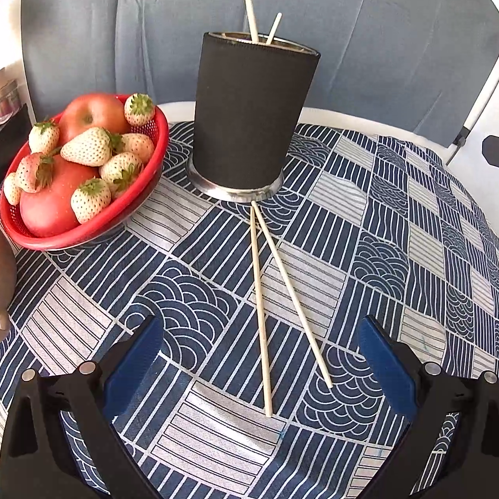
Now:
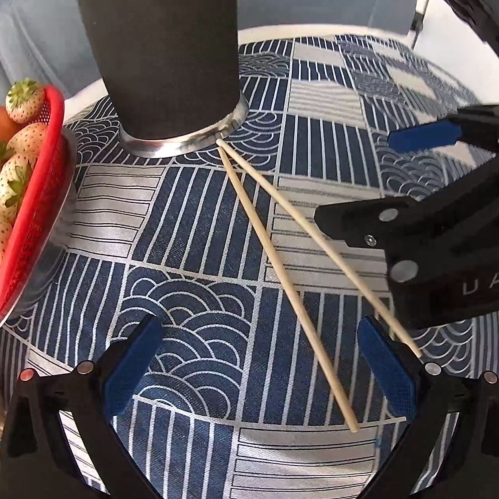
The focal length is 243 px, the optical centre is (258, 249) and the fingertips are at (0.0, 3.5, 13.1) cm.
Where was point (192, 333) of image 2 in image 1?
[192, 311]
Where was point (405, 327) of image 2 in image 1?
[326, 364]
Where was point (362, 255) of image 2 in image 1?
[315, 309]
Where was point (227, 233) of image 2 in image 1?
[236, 263]
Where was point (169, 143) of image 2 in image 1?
[219, 189]
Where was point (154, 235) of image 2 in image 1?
[190, 245]
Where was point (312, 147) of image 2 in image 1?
[312, 229]
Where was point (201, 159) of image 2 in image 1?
[237, 210]
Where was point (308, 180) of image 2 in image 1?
[299, 250]
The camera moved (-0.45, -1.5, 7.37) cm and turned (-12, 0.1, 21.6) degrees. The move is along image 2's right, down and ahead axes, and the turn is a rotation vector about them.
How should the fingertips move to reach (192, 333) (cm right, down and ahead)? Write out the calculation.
In image 1: (192, 311)
Lens distortion: small
Corrected for the turn = (192, 311) rotated by (12, -0.1, -21.6) degrees = (211, 279)
Parallax in y = 279 - 333 = -54 px
Pixels from centre = 279 - 249 = 30 px
Depth = (focal length × move down - pixels from centre × move ahead) / parallax = (243 × (-1.5) - 30 × 7.37) / (-54) = (-364.5 - 221.1) / (-54) = -585.6 / (-54) = 10.8 cm
Right of the camera ≈ -3.1 cm
Down from the camera ≈ 4.0 cm
Offset = (right, down, depth) - fingertips = (-3.1, 4.0, 10.8) - (0.0, 3.5, 13.1) = (-3.1, 0.5, -2.3) cm
Would closing now pinch that exact spot? maybe
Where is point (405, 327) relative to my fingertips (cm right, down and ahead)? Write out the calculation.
In image 1: (326, 364)
Lens distortion: too large to triangulate
Estimated depth ≈ 11.3 cm
Right of the camera ≈ 8.2 cm
Down from the camera ≈ 4.4 cm
Offset = (right, down, depth) - fingertips = (8.2, 4.4, 11.3) - (0.0, 3.5, 13.1) = (8.2, 0.9, -1.8) cm
Would closing now pinch that exact spot? no
